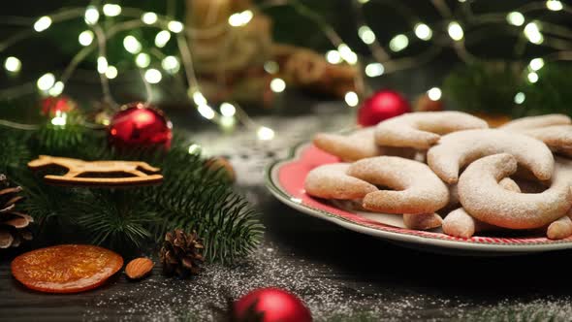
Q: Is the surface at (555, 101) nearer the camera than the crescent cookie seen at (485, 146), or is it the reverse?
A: It's the crescent cookie seen at (485, 146).
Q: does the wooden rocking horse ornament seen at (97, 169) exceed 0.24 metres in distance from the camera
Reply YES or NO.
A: YES
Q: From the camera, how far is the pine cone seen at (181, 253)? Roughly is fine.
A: I'd say 0.53 metres.
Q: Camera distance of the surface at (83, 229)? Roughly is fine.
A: That's 0.59 metres.
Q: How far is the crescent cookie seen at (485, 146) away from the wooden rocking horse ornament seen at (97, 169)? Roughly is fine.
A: 0.21 metres or so.
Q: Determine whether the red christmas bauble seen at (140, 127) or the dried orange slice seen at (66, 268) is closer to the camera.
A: The dried orange slice, I think.
